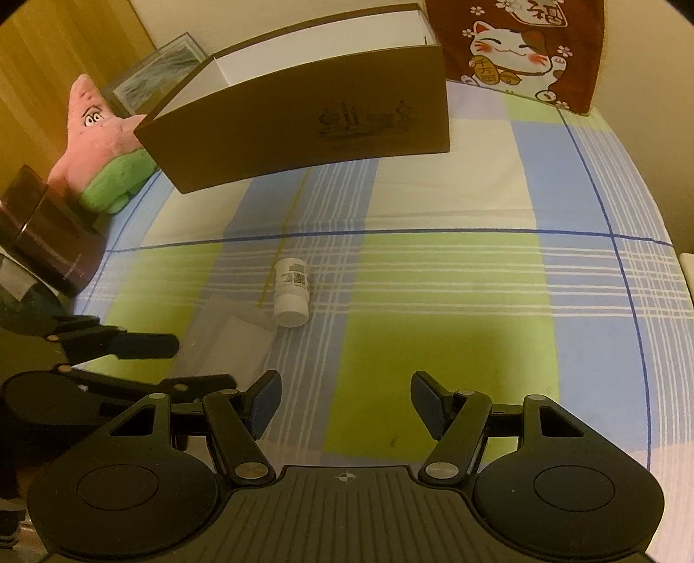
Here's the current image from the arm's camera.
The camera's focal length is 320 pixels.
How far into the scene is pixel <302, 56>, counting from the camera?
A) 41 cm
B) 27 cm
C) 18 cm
A
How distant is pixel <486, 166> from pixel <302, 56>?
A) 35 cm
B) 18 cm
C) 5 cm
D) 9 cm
A
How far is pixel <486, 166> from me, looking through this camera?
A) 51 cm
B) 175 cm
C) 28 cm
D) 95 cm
C
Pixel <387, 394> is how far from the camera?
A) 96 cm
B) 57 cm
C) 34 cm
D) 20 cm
D
